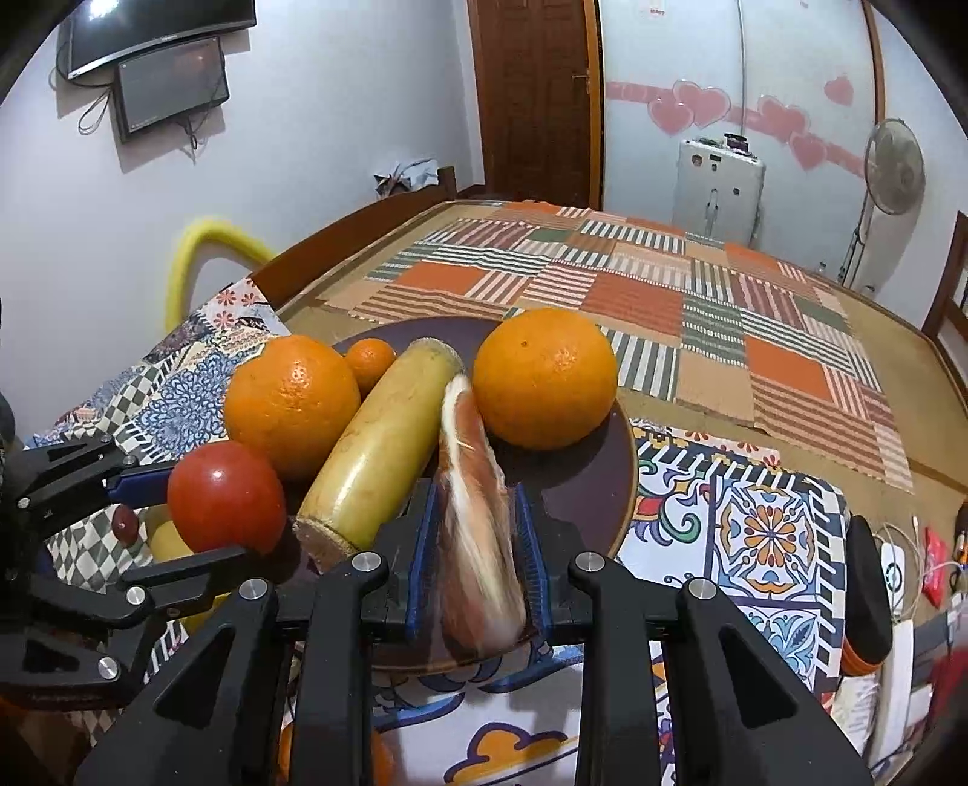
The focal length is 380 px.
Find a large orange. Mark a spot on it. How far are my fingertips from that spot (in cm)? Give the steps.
Where the fingertips would meet: at (475, 504), depth: about 12.9 cm
Large orange: at (545, 378), depth: about 13.8 cm
Forward = object depth - fingertip depth = 13.8 - 12.9 = 0.9 cm
Right of the fingertips: about 2.6 cm
Down from the fingertips: about -4.5 cm
Total distance = sqrt(forward^2 + right^2 + down^2) = sqrt(0.9^2 + 2.6^2 + (-4.5)^2) = 5.3 cm
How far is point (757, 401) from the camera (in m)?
0.42
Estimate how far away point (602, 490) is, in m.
0.14
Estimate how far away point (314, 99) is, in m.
1.09
